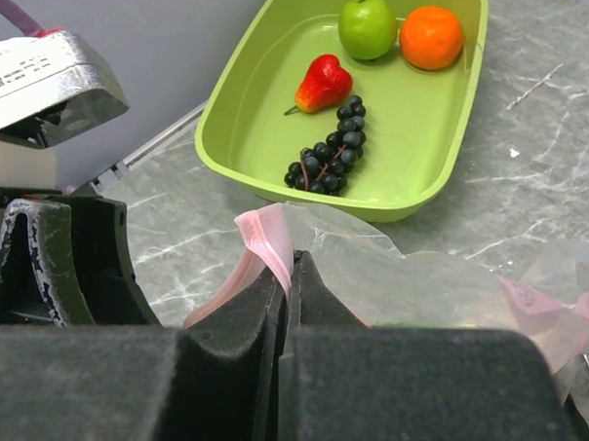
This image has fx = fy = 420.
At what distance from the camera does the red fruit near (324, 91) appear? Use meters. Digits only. 0.520
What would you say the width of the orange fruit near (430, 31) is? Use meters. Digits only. 0.078
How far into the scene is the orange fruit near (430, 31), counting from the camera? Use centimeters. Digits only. 52.3
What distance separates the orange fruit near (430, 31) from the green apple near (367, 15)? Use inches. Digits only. 3.2
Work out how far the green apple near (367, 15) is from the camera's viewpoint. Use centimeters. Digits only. 52.8
